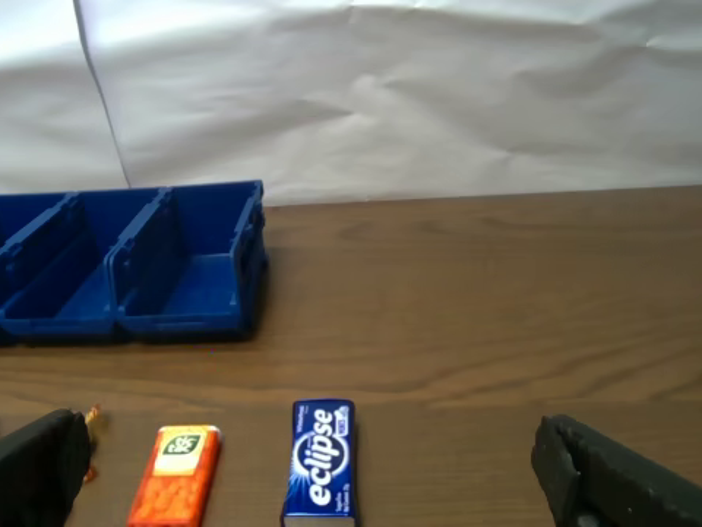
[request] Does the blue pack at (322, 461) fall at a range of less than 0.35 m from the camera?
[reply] yep
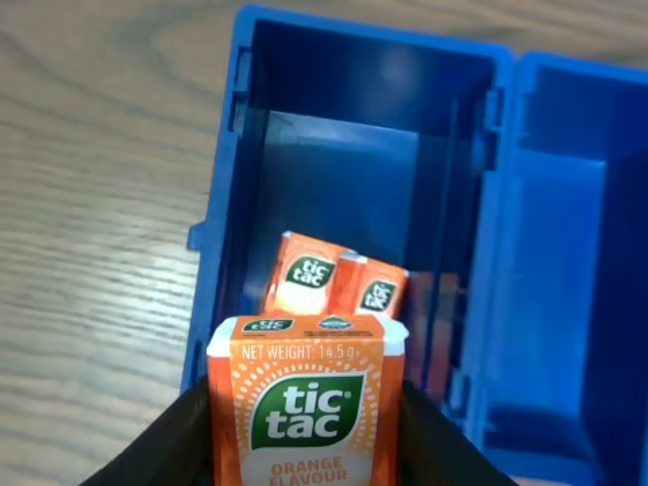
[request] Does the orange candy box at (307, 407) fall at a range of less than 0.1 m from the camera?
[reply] yep
